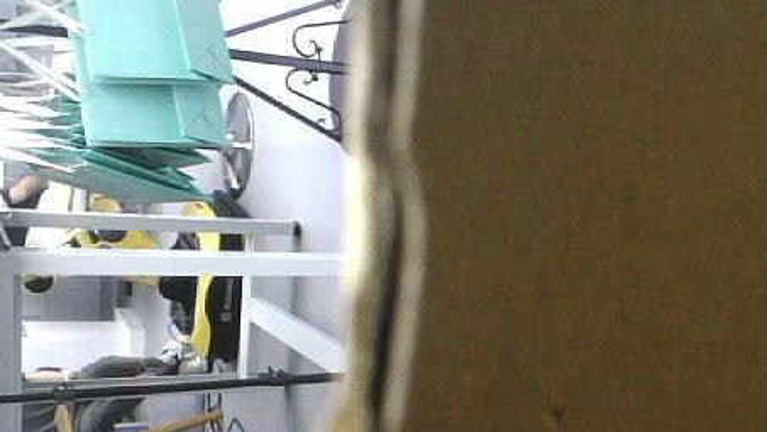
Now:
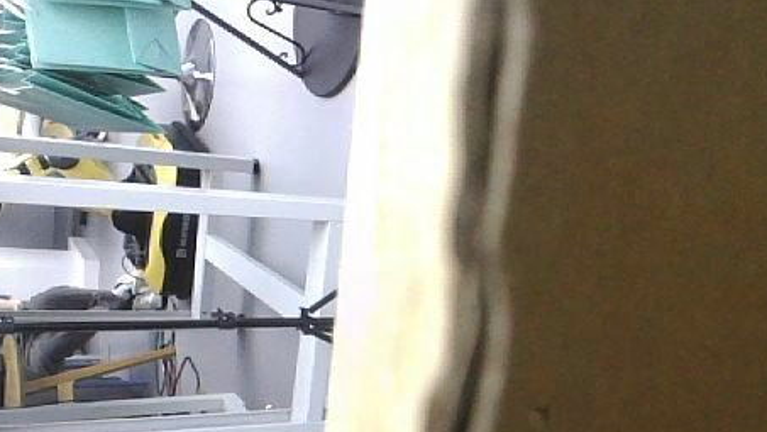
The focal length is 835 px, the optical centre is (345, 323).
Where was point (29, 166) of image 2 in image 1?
[80, 241]
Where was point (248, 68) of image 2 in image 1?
[286, 136]
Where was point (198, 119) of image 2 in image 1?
[239, 187]
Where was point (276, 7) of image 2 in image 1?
[313, 76]
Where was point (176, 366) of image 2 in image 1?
[224, 429]
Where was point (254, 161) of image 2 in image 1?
[295, 224]
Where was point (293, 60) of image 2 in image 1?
[330, 125]
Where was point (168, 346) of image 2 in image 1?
[215, 409]
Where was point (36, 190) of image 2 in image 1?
[89, 261]
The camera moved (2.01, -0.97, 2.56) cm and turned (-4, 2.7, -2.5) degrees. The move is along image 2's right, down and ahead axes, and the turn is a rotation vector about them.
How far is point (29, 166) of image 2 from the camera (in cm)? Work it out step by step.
In image 1: (80, 241)
Lens distortion: small
With the camera's turn undone = (80, 241) rotated by (4, -2.7, 2.5) degrees = (38, 167)
Shift in x = 38 − 29 = 9 px, too small to triangulate
Depth ≈ 315.9 cm
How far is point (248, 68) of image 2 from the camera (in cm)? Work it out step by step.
In image 1: (286, 136)
Lens distortion: small
With the camera's turn undone = (286, 136) rotated by (4, -2.7, 2.5) degrees = (255, 69)
Shift in x = 255 − 248 = 7 px, too small to triangulate
Depth ≈ 299.1 cm
